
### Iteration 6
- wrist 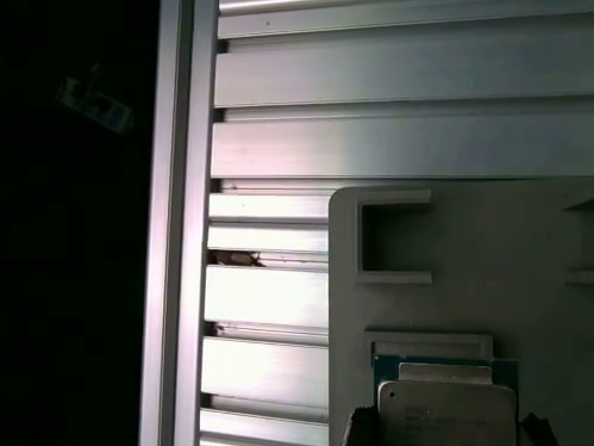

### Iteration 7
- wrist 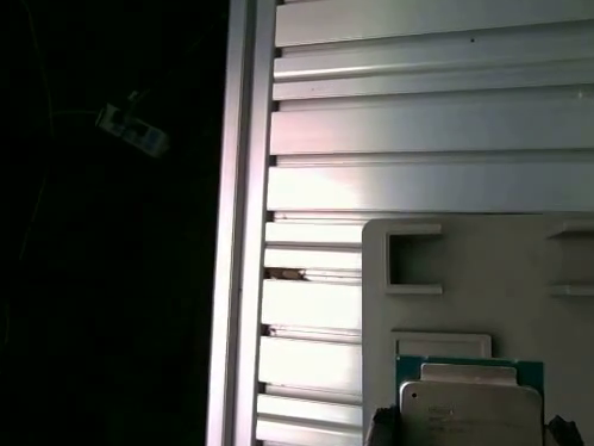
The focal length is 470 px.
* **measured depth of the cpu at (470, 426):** 6.2 in
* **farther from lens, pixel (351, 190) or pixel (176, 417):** pixel (176, 417)
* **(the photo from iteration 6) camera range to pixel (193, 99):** 10.0 in
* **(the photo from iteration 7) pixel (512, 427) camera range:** 6.1 in
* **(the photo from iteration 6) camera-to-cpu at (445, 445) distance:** 5.9 in
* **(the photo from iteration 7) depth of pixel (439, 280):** 11.1 in
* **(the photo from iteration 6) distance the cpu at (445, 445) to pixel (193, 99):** 7.9 in
